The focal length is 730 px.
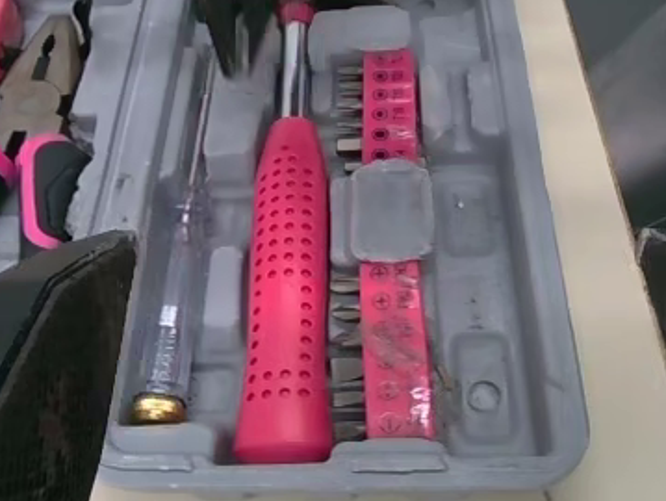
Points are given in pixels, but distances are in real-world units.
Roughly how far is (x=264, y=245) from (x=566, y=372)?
0.08 meters

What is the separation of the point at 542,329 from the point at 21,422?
0.471ft

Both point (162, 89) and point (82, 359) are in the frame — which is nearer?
point (82, 359)

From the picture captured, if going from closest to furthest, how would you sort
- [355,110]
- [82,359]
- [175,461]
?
[82,359], [175,461], [355,110]

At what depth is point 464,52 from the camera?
0.783 feet

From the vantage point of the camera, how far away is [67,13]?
27.0 centimetres

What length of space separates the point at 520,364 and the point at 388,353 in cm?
3.4

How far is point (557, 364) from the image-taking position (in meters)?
0.18

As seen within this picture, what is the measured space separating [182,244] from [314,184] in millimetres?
41

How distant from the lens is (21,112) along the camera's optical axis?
0.24 meters

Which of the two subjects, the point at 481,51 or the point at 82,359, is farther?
the point at 481,51

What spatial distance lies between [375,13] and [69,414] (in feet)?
0.64

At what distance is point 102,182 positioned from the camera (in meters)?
0.22

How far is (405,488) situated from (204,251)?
0.279 feet

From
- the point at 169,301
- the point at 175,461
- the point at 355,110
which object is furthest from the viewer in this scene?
the point at 355,110

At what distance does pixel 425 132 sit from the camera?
0.22 meters

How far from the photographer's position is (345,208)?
20.6 centimetres

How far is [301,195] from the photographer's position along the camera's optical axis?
8.03 inches

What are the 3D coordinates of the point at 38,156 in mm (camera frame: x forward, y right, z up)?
(221, -91, 29)

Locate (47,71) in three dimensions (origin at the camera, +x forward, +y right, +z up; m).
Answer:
(0.245, -0.098, 0.061)

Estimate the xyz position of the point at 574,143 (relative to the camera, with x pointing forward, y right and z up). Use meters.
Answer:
(0.228, 0.076, 0.034)

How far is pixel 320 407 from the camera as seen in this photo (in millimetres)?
177
